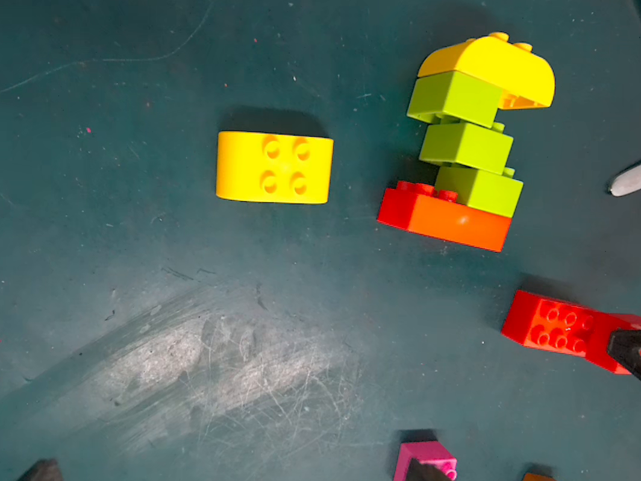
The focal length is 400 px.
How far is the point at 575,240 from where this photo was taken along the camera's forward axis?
0.328 meters

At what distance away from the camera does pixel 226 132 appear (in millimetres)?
205

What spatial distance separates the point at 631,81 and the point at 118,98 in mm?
325

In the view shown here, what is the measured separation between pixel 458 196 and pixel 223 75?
0.144 m

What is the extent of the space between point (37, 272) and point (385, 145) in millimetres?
205

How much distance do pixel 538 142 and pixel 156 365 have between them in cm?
27.3

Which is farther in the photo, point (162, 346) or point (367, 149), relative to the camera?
point (367, 149)

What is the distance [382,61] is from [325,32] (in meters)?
0.037

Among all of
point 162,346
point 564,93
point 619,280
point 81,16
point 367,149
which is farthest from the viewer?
point 619,280

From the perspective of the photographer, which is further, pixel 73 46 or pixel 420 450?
pixel 420 450

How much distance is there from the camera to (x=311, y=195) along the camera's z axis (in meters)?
0.218

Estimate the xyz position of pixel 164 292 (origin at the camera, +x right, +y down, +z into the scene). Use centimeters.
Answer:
(-8.8, 2.7, 21.3)

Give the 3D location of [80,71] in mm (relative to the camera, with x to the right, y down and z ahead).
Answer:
(-114, -76, 177)

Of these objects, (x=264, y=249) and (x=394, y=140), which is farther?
(x=394, y=140)

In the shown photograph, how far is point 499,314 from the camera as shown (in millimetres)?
314

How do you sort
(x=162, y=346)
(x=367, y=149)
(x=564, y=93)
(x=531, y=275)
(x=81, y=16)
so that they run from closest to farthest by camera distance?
(x=81, y=16) → (x=162, y=346) → (x=367, y=149) → (x=564, y=93) → (x=531, y=275)

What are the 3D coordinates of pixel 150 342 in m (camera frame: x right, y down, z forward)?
(-0.097, 0.054, 0.215)

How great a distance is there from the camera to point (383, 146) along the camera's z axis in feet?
0.827

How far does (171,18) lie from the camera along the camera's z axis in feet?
0.625

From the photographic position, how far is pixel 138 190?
198mm

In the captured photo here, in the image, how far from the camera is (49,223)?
0.182m

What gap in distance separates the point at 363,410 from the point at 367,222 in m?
0.122

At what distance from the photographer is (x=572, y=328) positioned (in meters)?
0.311
